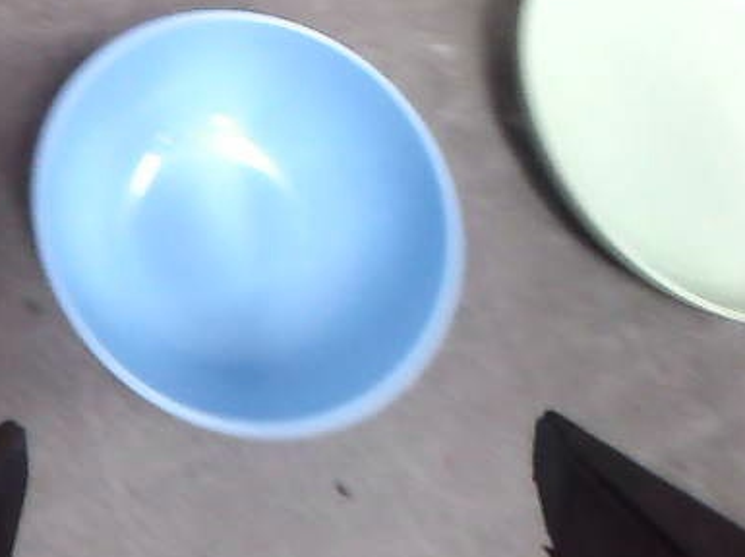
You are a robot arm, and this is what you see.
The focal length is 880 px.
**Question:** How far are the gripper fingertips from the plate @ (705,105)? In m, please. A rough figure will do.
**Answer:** 0.37 meters

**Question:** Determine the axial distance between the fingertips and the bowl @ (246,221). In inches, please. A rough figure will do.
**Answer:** 8 inches

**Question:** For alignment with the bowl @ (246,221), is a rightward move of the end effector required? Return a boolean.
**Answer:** False

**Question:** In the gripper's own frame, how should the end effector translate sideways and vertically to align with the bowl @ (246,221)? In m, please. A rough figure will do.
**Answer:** Left 0.01 meters / down 0.04 meters

